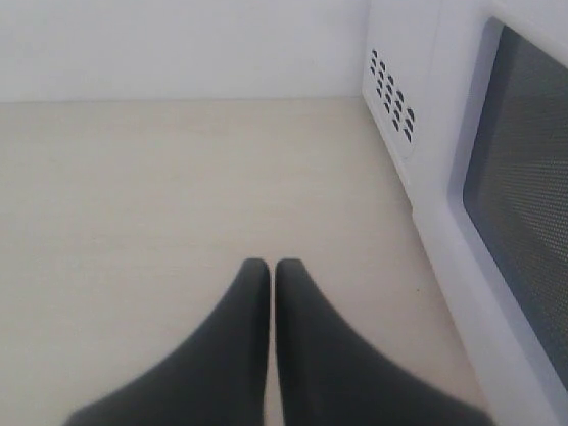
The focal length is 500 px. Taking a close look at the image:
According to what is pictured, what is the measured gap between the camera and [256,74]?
65.7 centimetres

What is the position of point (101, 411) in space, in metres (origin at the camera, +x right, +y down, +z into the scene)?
(-0.020, 0.022, 0.058)

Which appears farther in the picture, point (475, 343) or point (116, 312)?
point (116, 312)

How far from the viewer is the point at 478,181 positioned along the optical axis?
0.334 meters

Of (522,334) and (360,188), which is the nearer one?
(522,334)

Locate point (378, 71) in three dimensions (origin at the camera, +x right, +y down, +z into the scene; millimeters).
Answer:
(108, -162, 569)

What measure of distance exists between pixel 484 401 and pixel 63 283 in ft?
1.014

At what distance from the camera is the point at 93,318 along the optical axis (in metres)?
0.368

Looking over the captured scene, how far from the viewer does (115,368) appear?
13.18 inches

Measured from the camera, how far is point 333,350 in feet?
0.246

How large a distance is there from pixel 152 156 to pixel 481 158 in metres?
0.360

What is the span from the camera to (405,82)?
46.8 cm

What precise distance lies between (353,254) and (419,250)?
5.6cm

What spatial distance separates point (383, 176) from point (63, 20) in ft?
1.383

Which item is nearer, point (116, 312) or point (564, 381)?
point (564, 381)

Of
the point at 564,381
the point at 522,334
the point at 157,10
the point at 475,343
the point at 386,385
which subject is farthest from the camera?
the point at 157,10

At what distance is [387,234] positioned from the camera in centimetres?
44.7

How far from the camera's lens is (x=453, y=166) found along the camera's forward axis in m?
0.359

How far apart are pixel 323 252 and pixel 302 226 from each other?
0.040 metres

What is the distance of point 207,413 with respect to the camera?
0.056 meters

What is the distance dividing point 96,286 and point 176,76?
1.143ft

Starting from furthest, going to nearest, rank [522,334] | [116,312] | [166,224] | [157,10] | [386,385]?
[157,10], [166,224], [116,312], [522,334], [386,385]

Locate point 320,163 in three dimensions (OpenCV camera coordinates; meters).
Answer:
(0.040, -0.054, 0.547)
